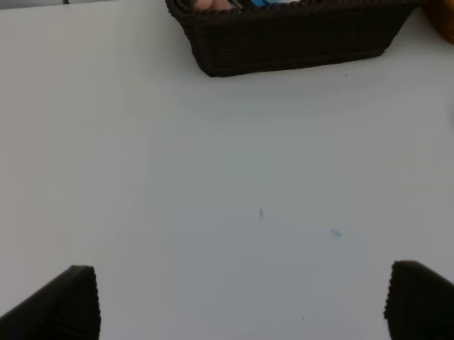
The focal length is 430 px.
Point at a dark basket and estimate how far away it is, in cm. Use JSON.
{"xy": [291, 40], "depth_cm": 43.2}
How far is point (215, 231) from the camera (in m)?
0.378
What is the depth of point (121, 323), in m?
0.334
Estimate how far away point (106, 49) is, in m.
0.517
